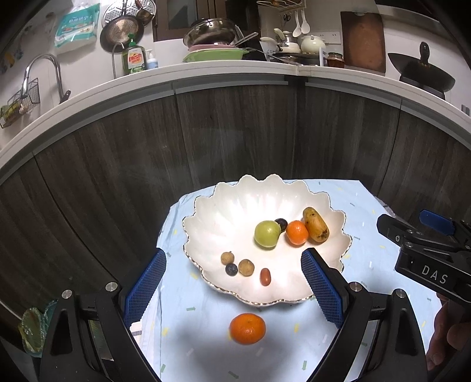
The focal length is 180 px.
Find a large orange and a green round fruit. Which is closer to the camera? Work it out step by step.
Large orange: pixel (247, 328), depth ≈ 18.3 cm
Green round fruit: pixel (267, 231), depth ≈ 29.9 cm
Comparison: 18.3 < 29.9
Closer to the camera: large orange
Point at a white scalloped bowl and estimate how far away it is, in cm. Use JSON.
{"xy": [224, 219], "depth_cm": 36.8}
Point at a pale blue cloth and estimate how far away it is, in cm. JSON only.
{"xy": [185, 342], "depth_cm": 19.2}
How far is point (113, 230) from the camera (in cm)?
44.3
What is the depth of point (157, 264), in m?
0.09
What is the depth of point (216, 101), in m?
0.44
